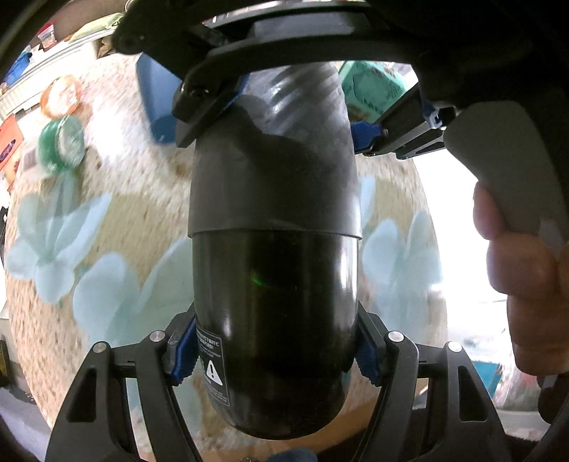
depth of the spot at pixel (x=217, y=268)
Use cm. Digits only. 7.2
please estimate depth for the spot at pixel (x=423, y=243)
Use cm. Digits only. 26.3
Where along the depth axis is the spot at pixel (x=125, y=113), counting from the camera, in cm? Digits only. 17.6
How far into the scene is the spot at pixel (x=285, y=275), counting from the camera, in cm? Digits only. 6.7
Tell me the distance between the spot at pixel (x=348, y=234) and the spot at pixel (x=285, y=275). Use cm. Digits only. 2.8
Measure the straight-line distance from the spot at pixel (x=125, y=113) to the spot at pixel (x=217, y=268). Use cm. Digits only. 24.6
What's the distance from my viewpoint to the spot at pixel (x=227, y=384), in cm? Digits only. 7.0
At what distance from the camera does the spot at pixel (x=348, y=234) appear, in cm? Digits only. 7.7
